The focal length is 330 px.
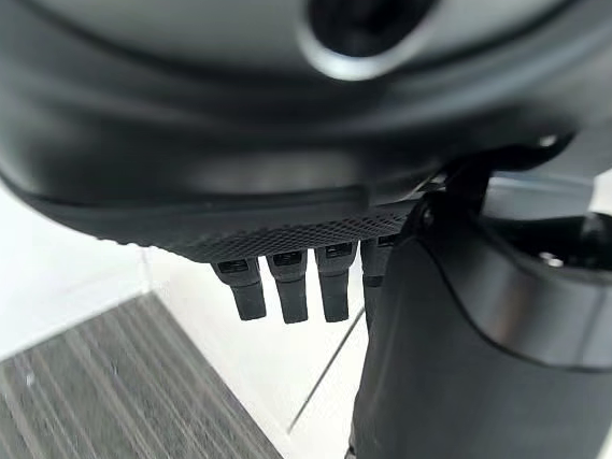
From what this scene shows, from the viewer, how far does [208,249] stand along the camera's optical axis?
0.320 feet

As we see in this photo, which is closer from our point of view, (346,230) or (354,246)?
(346,230)

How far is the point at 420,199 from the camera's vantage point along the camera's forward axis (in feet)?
0.212

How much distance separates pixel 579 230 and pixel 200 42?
63 mm

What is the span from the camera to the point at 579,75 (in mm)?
46

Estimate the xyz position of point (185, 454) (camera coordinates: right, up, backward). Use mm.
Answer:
(-253, -473, -684)

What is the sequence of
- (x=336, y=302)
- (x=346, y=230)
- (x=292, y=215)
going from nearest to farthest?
(x=292, y=215), (x=346, y=230), (x=336, y=302)

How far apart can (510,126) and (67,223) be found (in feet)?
0.273

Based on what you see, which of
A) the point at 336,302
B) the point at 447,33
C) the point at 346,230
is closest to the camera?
the point at 447,33

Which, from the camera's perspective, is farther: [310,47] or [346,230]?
[346,230]

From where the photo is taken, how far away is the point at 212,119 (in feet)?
0.172

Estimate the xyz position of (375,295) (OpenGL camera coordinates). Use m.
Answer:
(0.033, -0.030, -0.148)

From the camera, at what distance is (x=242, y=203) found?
0.066 metres

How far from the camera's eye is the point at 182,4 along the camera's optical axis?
0.044 m

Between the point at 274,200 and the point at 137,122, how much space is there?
2.6 centimetres

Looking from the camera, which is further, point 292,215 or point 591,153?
point 292,215

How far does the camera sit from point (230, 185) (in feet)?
0.204

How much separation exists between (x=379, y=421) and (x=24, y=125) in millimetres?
87

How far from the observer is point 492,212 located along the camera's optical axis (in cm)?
5.1

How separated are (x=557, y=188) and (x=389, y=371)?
45 mm

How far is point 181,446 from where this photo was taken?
2.266 feet

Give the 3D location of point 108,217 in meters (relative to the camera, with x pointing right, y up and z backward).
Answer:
(-0.039, 0.002, -0.067)
